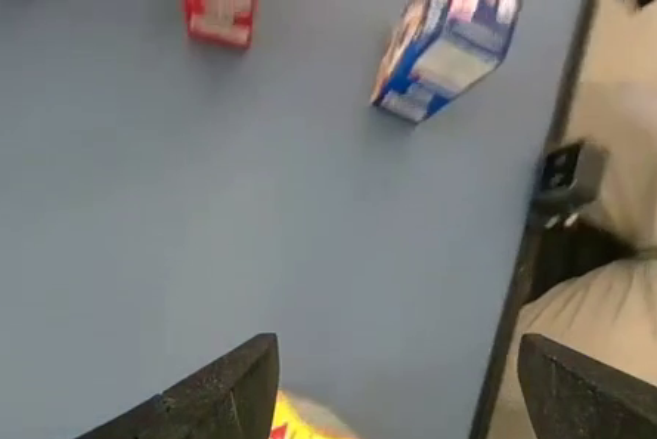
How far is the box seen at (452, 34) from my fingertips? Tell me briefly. I'd put it at 0.215m.
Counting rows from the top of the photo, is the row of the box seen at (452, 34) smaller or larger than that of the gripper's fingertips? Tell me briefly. The row number is smaller for the box seen at (452, 34).
